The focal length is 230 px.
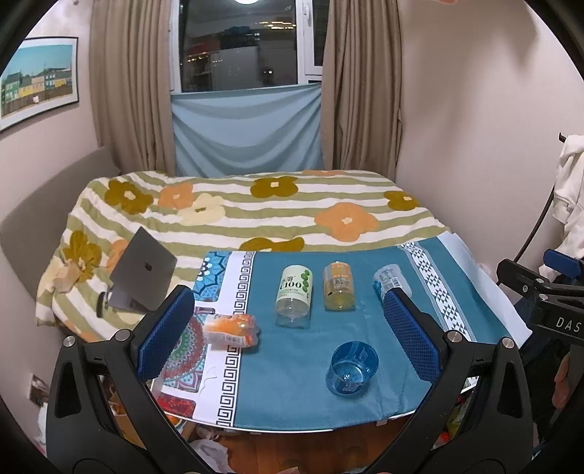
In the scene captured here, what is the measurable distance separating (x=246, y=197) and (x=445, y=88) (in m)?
1.268

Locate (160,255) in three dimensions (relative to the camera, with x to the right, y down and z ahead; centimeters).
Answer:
(-48.7, 11.7, 74.3)

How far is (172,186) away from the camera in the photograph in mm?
1261

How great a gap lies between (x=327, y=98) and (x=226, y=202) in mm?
943

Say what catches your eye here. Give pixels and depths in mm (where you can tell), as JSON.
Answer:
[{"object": "flowered bed", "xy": [256, 208], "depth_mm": 1078}, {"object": "laptop", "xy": [141, 272], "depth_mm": 616}, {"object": "orange packet", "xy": [230, 328], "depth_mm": 320}, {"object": "table", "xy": [293, 427]}, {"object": "clear blue plastic cup", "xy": [352, 367]}]

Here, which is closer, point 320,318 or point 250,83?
point 320,318

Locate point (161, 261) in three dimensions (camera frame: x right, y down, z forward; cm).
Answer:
(-47.8, 13.6, 73.4)

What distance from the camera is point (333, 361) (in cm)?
28.5

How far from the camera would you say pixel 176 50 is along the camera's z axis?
3.514ft

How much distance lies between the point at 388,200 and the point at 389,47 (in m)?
1.104

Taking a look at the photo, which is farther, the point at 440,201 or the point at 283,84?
the point at 283,84

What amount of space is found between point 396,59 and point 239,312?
5.588 feet

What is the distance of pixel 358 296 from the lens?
0.433 meters

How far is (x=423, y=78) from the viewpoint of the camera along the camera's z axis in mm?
978

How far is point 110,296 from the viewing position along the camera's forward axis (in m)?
0.569

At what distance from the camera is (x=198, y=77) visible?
1275mm

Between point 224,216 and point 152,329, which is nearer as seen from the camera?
point 152,329

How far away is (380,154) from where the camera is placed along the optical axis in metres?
1.550
